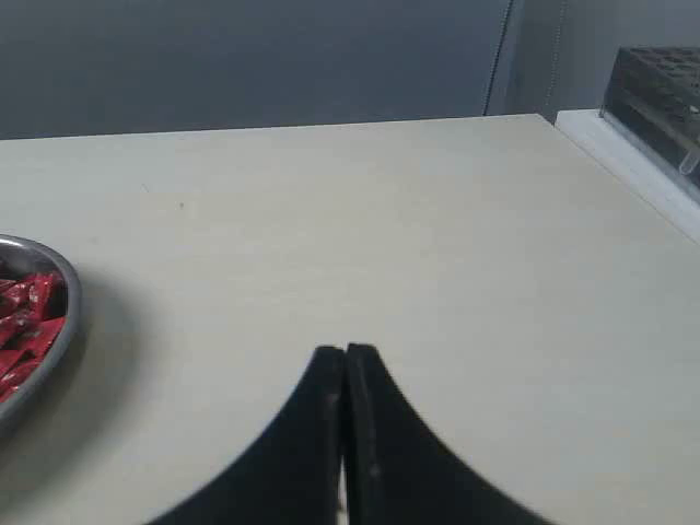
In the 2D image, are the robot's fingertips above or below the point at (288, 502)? Above.
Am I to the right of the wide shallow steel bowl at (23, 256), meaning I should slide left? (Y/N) Y.
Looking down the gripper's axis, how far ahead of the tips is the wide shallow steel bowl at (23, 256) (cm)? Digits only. 27.1
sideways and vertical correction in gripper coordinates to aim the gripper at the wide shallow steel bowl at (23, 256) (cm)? left by 23.4, down by 7.9
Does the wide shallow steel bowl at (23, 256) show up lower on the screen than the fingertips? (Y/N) N.
